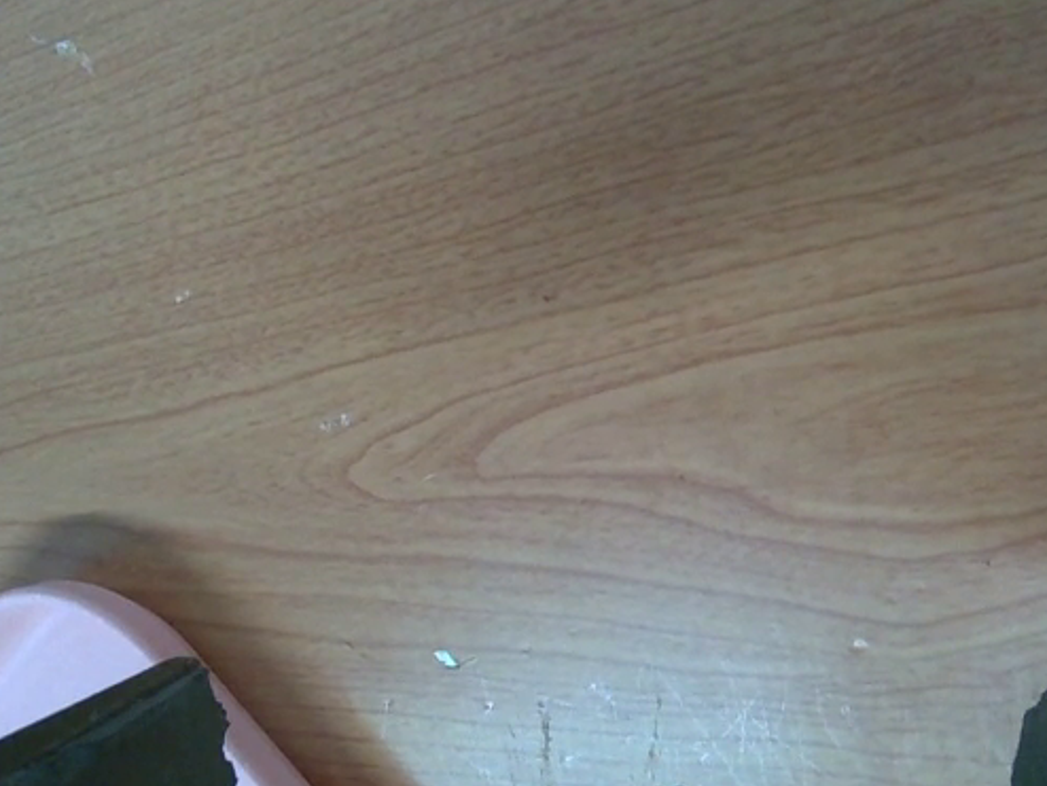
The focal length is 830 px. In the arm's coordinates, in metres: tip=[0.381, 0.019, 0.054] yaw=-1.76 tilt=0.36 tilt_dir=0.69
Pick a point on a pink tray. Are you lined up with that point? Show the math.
Pink tray: at (34, 651)
Where the gripper would land: (703, 578)
Offset right in the picture ~ -0.145 m
Offset up in the picture ~ -0.033 m
Picture right, in the arm's axes = (cos(yaw), sin(yaw)) = (cos(-1.76), sin(-1.76)) = (-0.188, -0.982)
Picture up, in the arm's axes = (-sin(yaw), cos(yaw)) = (0.982, -0.188)
Move = offset right * picture right + offset up * picture up = -0.145 * (-0.188, -0.982) + (-0.033) * (0.982, -0.188) = (-0.005, 0.149) m
New position = tip + move = (0.381, 0.019) + (-0.005, 0.149) = (0.376, 0.168) m
Distance to move = sqrt((-0.005)**2 + 0.149**2) = 0.149 m
Lined up (within 0.02 m)? 0.149 >= 0.02, so no
